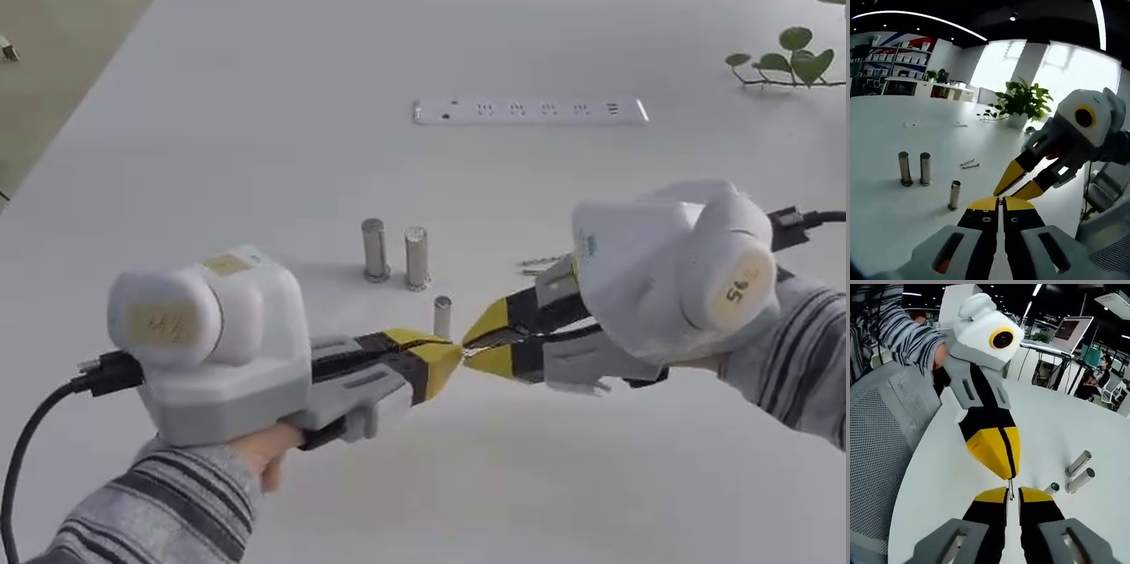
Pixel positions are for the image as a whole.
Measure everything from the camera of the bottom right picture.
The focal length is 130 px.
How do the surface at (1042,338) and the surface at (1086,346) compare, which is closer to the camera?
A) the surface at (1042,338)
B) the surface at (1086,346)
=> B)
From the camera's point of view, which is nearer: the surface at (966,385) or the surface at (938,426)?
A) the surface at (938,426)
B) the surface at (966,385)
=> B)
The surface at (917,517) further away than the surface at (1074,377)?
A) No
B) Yes
=> A)
Guess how far the surface at (999,375) is from the lens.
A) 13.5 inches
B) 27.5 inches
C) 6.6 inches
=> C)
How far apart are the surface at (1086,346) and the surface at (938,426) in real space, point to point?
A) 76.4 inches
B) 42.6 inches
C) 23.7 inches
=> A)
Tell me how far it is between the surface at (1042,338) and the surface at (917,517).
A) 337.8 inches
B) 78.5 inches
C) 162.9 inches
D) 700.5 inches
=> C)
